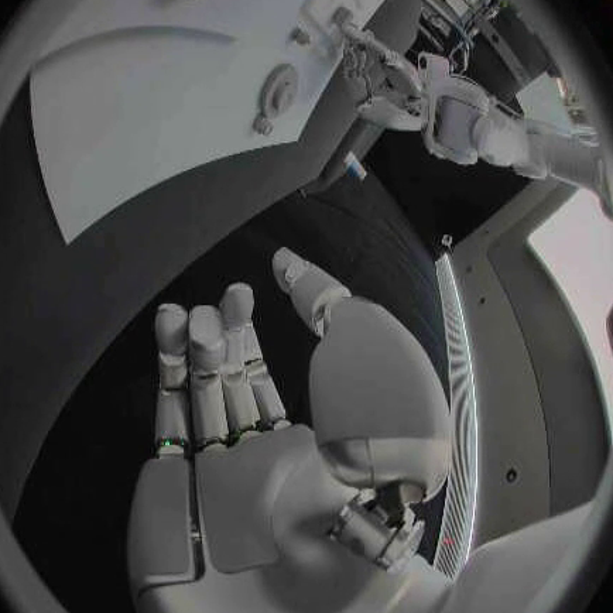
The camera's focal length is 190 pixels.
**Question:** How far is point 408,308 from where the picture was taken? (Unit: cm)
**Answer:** 142.4 cm

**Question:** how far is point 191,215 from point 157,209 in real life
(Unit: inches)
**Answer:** 2.4 in

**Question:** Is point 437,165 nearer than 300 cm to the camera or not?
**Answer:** yes

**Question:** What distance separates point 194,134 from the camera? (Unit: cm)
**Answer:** 12.5 cm

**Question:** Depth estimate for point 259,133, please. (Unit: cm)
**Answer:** 18.9 cm

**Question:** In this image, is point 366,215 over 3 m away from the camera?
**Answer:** no

